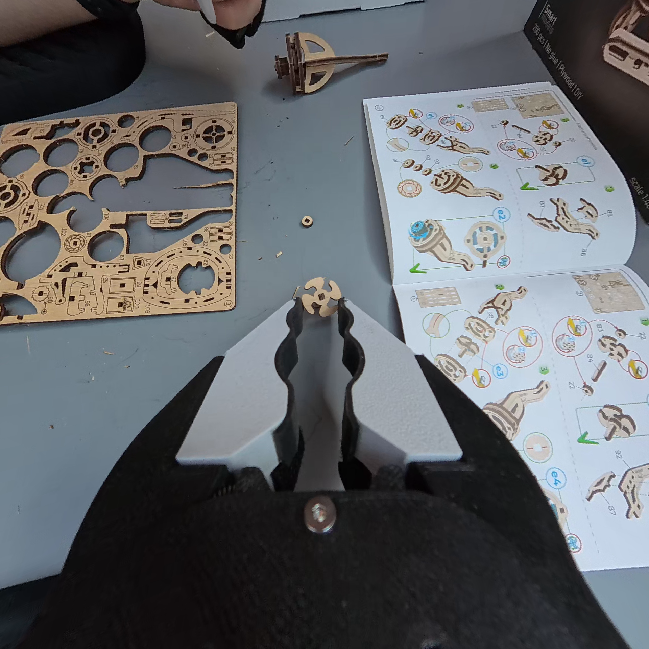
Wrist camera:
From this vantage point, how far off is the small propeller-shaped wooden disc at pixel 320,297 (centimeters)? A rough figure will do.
about 15 centimeters

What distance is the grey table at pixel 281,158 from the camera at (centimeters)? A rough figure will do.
about 20 centimeters

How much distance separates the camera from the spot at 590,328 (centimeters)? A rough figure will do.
about 15 centimeters

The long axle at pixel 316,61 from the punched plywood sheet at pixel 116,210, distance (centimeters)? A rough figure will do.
about 18 centimeters

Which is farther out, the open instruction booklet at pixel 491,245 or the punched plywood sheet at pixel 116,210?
the punched plywood sheet

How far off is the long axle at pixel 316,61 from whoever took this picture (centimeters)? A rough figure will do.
about 20 centimeters

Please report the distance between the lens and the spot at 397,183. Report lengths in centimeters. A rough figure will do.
about 17 centimeters

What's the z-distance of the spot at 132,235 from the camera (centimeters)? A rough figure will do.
about 18 centimeters

